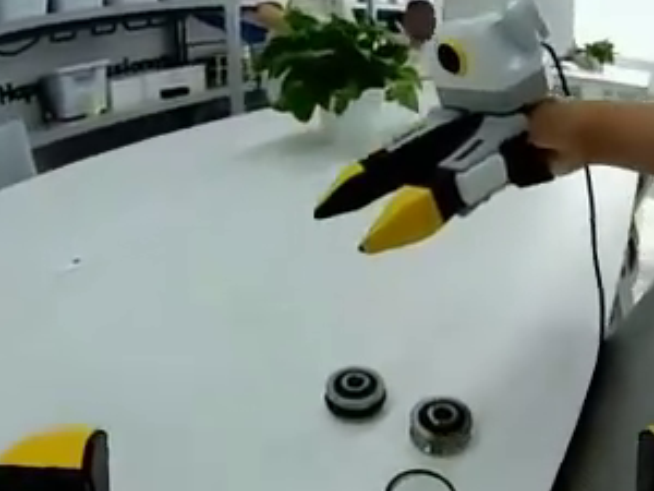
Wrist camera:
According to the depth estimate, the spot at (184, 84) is 256 cm from the camera.
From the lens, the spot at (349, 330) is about 41 cm away.
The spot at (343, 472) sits 27 cm from the camera.
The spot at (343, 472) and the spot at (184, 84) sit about 268 cm from each other.
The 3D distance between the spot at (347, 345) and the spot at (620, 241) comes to 39 cm.
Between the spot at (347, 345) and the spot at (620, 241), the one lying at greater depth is the spot at (620, 241).
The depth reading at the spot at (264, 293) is 47 cm.
